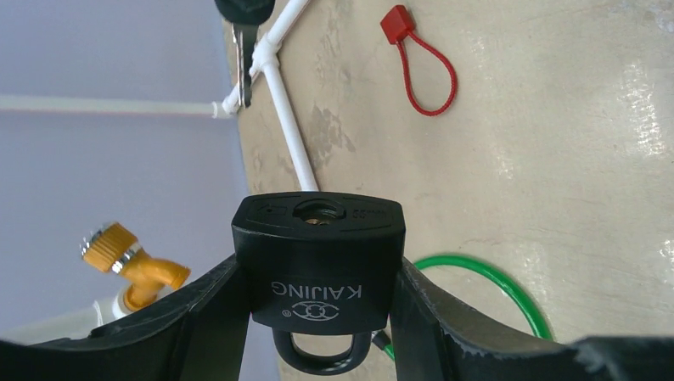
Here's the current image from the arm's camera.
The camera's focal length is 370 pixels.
Q: Which one is more in the foreground, point (86, 278) or point (223, 271)?
A: point (86, 278)
B: point (223, 271)
A: B
Q: Looking at this photo, is point (103, 250) or point (518, 33) farther from where the picture was taken?
A: point (518, 33)
B: point (103, 250)
A: A
Q: In this picture, how far from the camera is point (650, 303)?
A: 11 inches
B: 24 inches
A: A
Q: Is the separation between point (529, 81) and the camera under 30 inches?
A: Yes
B: No
A: A
Q: Quick sanity check: point (53, 101) more than 10 inches out from the camera?
A: Yes
B: No
A: A
Q: how far away is point (223, 271) from point (103, 250)
A: 15 inches
B: 9 inches
A: B
Q: Please give distance of point (518, 33) from point (650, 303).
A: 17 inches
B: 10 inches
C: 30 inches
A: B
